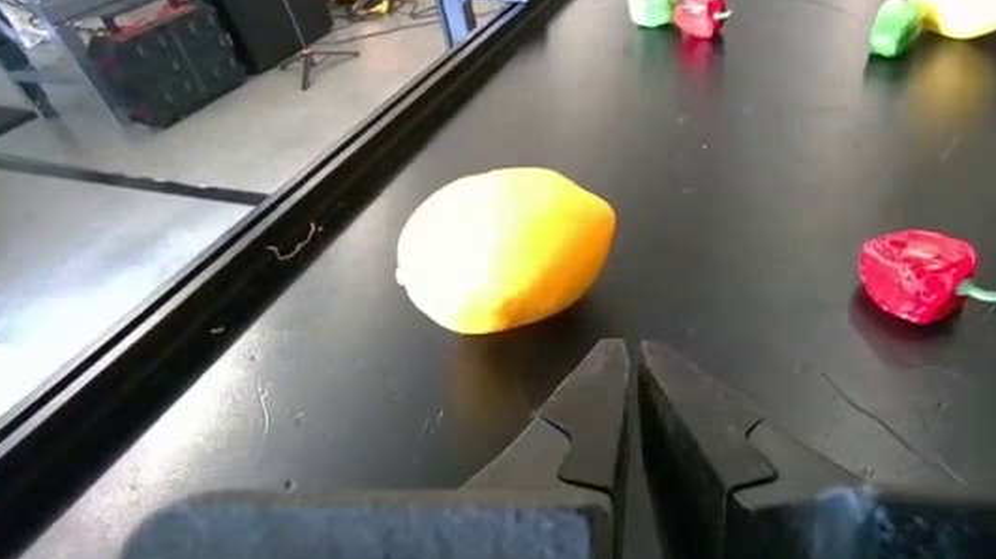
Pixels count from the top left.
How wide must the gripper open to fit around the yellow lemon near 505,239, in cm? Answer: Around 5.4 cm across.
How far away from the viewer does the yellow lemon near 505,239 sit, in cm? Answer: 20.3 cm, roughly.
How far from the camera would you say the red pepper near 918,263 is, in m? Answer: Close to 0.202 m.
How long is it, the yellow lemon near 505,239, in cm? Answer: Probably 7.9 cm.
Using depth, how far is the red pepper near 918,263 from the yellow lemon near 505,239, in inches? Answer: Straight line: 5.4 in.
